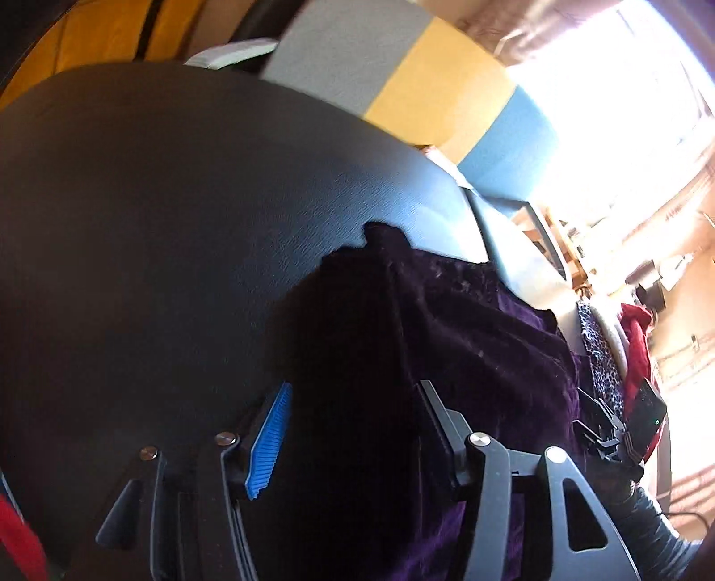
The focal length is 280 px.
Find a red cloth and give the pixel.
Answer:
(637, 344)

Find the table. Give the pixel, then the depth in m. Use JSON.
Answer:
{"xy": [156, 224], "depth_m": 0.139}

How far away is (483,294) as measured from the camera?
24.8 cm

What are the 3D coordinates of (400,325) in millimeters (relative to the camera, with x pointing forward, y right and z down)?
(137, 23, 9)

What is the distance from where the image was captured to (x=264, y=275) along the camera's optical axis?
16.3 centimetres

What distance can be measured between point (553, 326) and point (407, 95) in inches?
31.26

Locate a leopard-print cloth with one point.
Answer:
(601, 353)

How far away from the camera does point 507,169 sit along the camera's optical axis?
2.732ft

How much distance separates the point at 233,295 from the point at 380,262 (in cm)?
8.7

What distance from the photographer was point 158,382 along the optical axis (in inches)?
4.21

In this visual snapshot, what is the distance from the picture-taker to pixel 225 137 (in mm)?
204

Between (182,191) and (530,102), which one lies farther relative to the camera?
(530,102)

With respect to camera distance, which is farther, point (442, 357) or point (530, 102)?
point (530, 102)

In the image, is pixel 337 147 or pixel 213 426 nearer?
pixel 213 426

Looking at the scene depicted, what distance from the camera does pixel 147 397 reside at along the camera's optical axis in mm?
101

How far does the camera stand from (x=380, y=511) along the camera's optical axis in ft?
0.321

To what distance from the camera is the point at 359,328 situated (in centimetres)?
14.0

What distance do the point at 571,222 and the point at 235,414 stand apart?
1850mm

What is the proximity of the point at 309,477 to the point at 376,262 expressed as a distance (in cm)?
12.2

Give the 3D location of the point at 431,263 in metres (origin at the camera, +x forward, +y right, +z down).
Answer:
(0.228, 0.066, -0.038)
